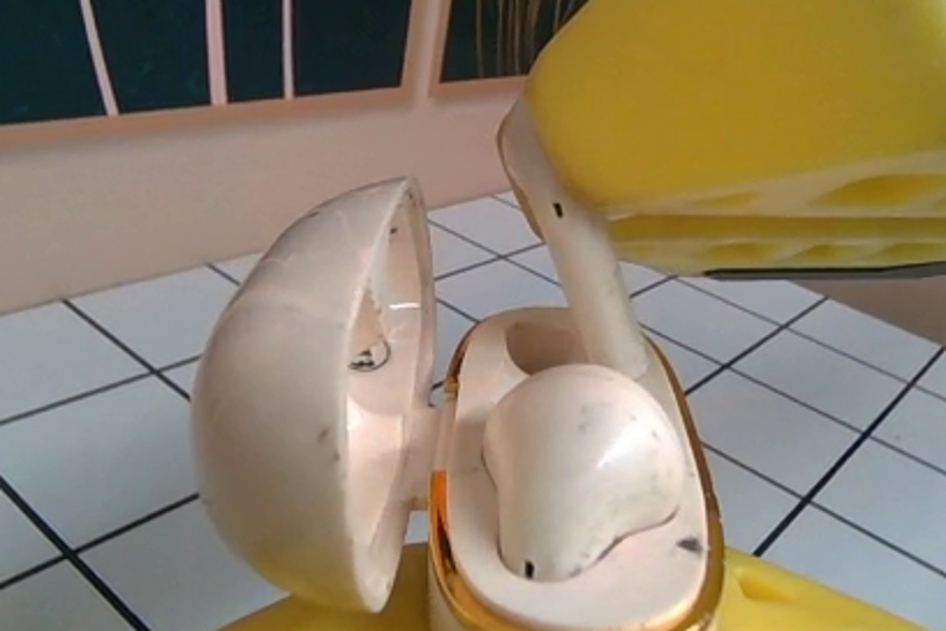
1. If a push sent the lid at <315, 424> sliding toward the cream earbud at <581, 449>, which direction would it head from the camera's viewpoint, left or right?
right
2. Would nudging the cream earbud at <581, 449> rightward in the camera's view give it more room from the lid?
yes
